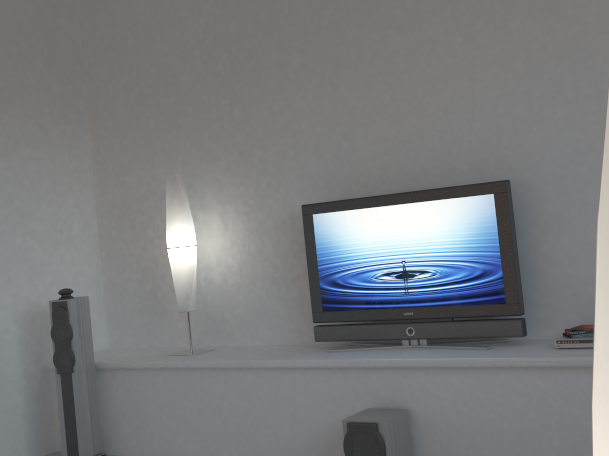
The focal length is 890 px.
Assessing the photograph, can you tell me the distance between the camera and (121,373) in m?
6.10

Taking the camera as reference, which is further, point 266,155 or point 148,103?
point 148,103

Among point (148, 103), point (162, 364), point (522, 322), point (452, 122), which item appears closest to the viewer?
point (522, 322)

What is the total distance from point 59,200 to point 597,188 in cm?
389

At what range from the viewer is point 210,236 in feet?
21.0

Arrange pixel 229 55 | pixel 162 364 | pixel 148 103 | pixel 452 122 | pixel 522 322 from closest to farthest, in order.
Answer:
pixel 522 322
pixel 452 122
pixel 162 364
pixel 229 55
pixel 148 103

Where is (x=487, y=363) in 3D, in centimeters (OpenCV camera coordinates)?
(94, 70, 463)

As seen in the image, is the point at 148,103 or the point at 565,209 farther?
the point at 148,103

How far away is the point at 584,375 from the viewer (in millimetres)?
4423

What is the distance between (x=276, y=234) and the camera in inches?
240

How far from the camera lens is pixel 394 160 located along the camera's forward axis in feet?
18.3

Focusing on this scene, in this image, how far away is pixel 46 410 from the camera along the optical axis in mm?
6427

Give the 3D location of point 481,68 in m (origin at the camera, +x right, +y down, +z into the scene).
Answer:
(1.04, -0.94, 5.25)

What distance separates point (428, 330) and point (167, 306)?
224cm

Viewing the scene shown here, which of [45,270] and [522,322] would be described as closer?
[522,322]

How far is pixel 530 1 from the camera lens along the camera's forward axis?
5.07 m

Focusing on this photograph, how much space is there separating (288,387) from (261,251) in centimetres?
114

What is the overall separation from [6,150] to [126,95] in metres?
1.01

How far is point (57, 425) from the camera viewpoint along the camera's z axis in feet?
21.2

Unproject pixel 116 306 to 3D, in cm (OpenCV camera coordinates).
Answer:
(-146, 61, 692)

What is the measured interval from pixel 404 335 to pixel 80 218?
287cm

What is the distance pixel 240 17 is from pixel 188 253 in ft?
5.52

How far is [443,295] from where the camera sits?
5.19 meters
